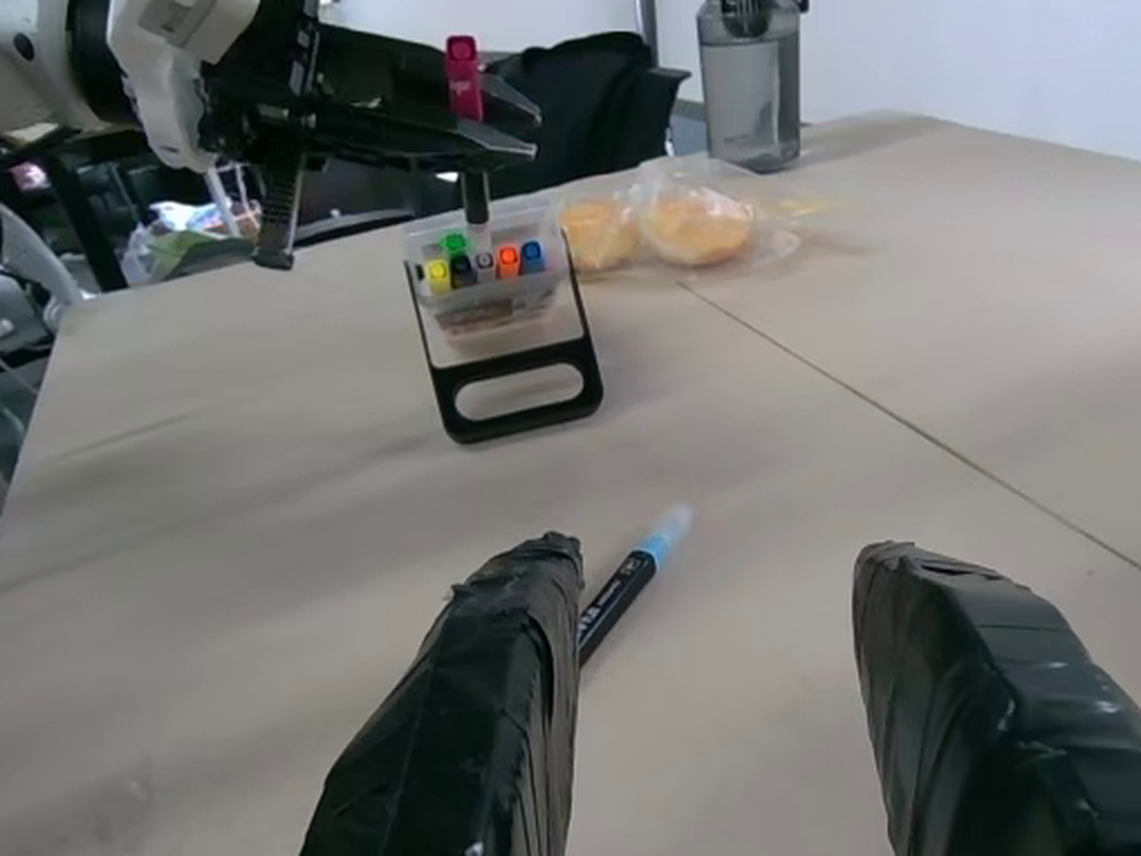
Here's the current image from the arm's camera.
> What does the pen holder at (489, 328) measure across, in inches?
3.1
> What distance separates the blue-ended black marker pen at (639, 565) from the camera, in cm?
29.5
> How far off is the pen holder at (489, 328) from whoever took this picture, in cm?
40.2
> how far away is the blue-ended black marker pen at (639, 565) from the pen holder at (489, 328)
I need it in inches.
6.4
